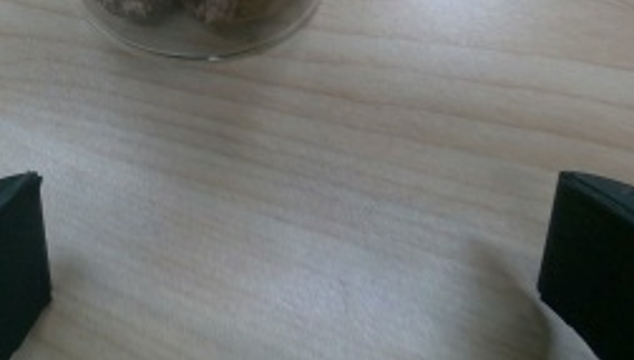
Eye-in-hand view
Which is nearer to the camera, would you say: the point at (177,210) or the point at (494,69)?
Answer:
the point at (177,210)
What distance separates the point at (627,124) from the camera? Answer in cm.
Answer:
12.8 centimetres
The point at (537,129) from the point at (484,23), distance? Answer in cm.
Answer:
3.0 centimetres
